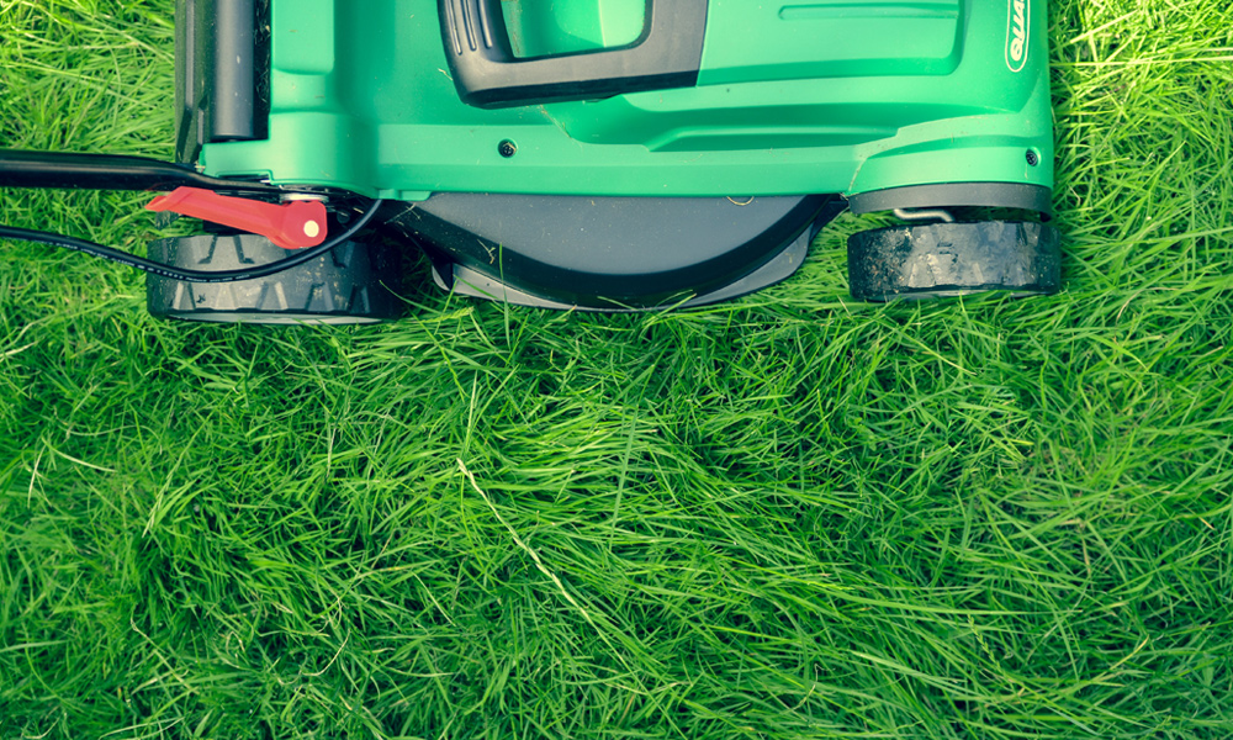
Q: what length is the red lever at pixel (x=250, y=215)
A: approx. 10.5 centimetres
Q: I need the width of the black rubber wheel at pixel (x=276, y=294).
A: approx. 5.0 centimetres
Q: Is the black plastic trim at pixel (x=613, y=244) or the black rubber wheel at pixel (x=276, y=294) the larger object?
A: the black plastic trim
